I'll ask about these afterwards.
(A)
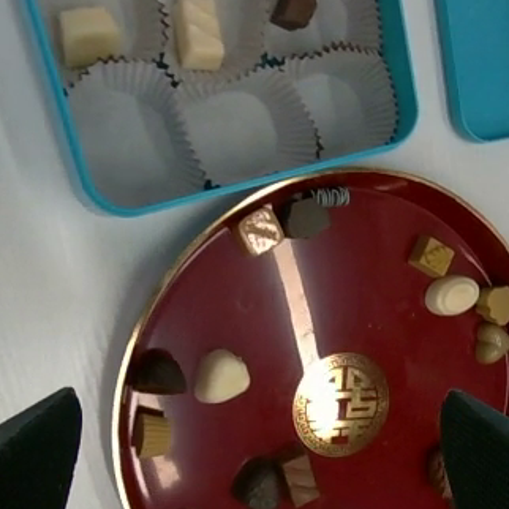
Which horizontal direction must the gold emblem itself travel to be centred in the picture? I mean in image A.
Left.
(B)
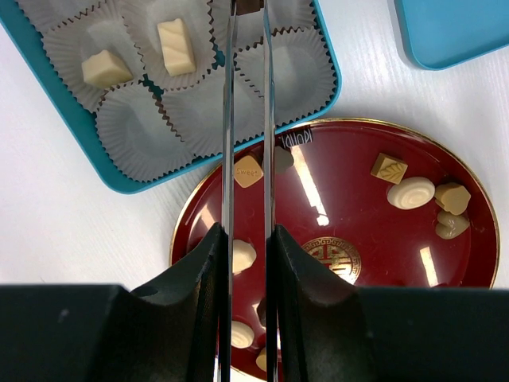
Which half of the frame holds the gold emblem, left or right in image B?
Right.
